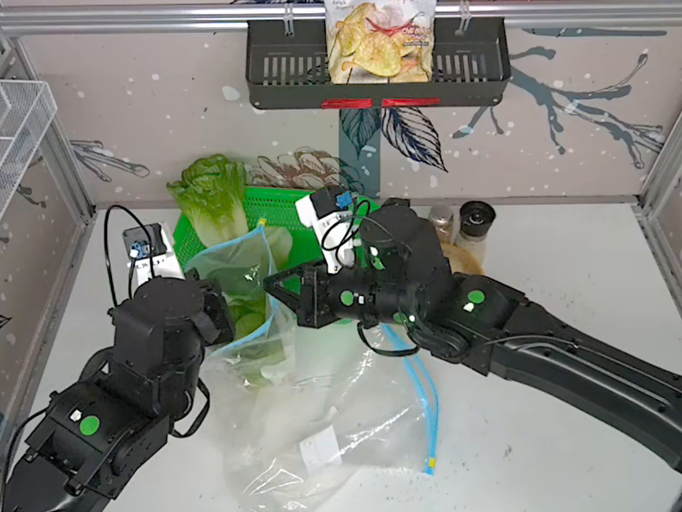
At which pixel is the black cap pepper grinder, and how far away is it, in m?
(478, 216), 1.054 m
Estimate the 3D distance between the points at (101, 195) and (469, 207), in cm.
76.7
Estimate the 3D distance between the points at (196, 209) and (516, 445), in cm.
66.1
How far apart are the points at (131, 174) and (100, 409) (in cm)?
84.8
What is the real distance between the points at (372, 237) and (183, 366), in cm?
20.2
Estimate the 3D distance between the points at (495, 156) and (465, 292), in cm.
72.5
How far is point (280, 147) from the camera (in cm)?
119.3
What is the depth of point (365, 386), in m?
0.922
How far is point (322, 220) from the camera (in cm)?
64.7
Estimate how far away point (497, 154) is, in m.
1.218
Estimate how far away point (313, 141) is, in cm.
118.6
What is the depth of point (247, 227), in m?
1.111
